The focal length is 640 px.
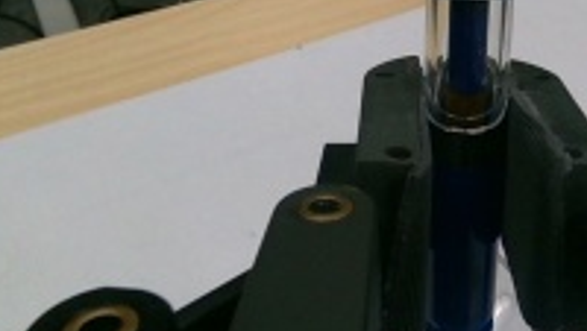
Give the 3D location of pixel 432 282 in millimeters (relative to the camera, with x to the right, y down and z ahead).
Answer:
(24, 20, 107)

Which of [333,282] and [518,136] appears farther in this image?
[518,136]

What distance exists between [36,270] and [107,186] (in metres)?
0.05

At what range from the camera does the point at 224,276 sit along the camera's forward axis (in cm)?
28.3

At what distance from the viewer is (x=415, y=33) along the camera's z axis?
393mm

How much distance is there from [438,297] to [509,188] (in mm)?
23

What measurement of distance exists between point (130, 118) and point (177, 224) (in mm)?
74

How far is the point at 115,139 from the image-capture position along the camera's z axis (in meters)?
0.34

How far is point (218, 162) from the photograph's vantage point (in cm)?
32.5

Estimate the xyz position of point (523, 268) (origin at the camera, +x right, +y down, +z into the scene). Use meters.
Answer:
(0.033, 0.015, 0.088)

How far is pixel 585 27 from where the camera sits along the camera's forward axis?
40.0 centimetres

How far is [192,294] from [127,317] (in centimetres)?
21.6

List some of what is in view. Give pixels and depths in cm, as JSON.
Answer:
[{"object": "blue pen", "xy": [465, 121], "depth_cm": 9.4}]

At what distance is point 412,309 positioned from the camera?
0.09 m

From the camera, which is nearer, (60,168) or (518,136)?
(518,136)

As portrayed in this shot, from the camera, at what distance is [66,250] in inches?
11.57

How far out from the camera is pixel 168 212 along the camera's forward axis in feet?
1.00
